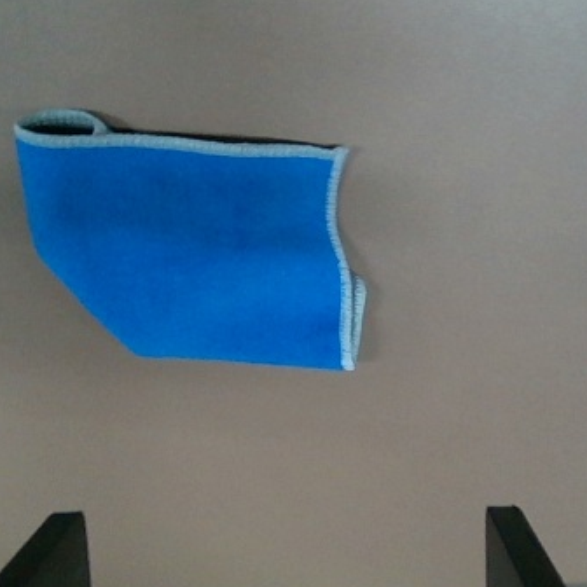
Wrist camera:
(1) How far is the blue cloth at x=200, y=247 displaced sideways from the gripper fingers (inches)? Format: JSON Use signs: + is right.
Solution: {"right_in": -2.3}
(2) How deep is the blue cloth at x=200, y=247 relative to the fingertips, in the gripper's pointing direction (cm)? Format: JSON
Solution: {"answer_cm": 20.4}
